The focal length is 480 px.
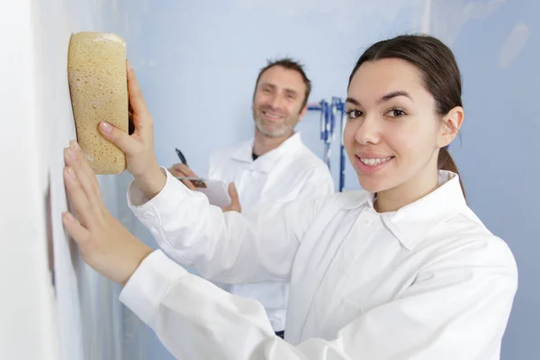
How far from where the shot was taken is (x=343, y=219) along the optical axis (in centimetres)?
96

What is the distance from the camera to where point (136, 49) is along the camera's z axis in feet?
5.93

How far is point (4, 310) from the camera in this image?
414mm

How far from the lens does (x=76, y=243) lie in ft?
2.00

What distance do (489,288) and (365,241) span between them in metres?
0.23

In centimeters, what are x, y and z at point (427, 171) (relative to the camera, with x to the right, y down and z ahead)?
(29, -2, 88)

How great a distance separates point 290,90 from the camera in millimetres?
1818

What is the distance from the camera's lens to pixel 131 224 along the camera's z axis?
5.51 ft

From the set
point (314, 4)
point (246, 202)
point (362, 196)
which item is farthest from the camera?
point (314, 4)

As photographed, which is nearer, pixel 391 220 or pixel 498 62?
pixel 391 220

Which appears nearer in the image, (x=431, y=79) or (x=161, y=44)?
(x=431, y=79)

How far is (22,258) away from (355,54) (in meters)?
1.87

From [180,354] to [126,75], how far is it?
0.38 meters

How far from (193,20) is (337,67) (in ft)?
2.10

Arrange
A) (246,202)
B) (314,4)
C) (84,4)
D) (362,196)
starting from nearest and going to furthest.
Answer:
(84,4)
(362,196)
(246,202)
(314,4)

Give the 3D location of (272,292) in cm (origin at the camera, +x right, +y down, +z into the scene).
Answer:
(1, 36, 153)

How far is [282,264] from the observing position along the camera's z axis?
103 centimetres

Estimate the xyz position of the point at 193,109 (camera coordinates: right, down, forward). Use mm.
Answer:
(-307, -282, 1929)

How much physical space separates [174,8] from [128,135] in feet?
4.35

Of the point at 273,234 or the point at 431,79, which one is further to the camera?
the point at 273,234

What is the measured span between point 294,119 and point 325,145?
32 centimetres

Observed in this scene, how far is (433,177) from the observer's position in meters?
0.90

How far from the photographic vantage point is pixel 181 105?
75.2 inches
